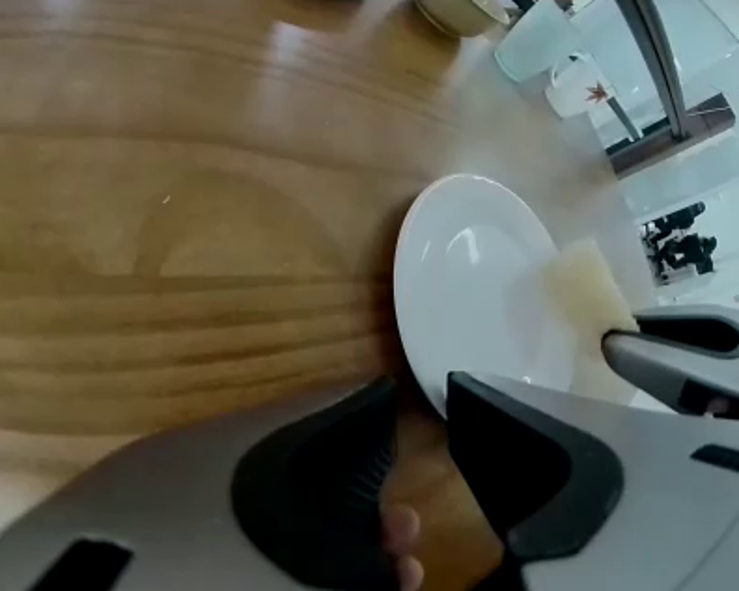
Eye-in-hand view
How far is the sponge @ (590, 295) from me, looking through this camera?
Close to 0.149 m.
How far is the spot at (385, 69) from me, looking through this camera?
Close to 0.149 m.
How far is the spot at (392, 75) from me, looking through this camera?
Close to 0.152 m.
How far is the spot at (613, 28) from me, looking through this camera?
Close to 1.591 m.
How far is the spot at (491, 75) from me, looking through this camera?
Close to 0.229 m.
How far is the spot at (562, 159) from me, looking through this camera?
Close to 0.271 m.
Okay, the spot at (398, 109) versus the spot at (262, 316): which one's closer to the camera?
The spot at (262, 316) is closer to the camera.
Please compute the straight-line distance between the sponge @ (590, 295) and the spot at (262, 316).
About 0.185 m apart.
